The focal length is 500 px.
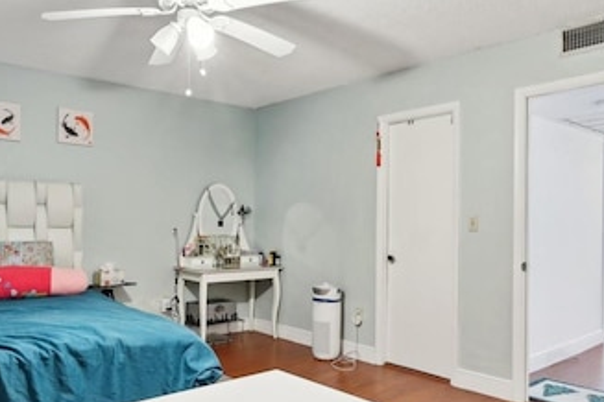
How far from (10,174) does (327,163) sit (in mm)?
2703

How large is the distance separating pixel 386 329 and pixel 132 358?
2.57 meters

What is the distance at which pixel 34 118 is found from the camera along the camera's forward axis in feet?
13.1

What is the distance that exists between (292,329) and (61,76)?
3.10m

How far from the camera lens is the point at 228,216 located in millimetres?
5233

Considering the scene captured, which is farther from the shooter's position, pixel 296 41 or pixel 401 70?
pixel 401 70

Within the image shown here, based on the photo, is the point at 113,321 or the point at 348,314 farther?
the point at 348,314

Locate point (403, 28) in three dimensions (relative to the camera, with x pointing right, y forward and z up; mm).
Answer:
(628, 3287, 1083)

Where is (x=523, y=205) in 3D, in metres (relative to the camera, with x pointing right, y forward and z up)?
(1.46, 3.45, -0.04)

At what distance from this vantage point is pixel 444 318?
3.86 metres

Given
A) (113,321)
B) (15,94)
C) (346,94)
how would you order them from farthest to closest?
(346,94)
(15,94)
(113,321)

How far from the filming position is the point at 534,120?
4.18 metres

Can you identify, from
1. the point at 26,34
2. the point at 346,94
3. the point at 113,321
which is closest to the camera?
the point at 113,321

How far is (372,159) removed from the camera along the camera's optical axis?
439 centimetres

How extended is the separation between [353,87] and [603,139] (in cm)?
258

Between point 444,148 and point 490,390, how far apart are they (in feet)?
5.84

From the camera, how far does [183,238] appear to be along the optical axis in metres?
4.89

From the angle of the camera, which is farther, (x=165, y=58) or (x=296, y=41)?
(x=296, y=41)

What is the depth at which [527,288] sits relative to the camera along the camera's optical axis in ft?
11.2

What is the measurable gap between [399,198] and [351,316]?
44.7 inches

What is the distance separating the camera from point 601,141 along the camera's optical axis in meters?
5.10

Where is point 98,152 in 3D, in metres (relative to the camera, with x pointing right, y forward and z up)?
(-1.80, 4.35, 0.42)

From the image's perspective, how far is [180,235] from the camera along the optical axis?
16.0ft
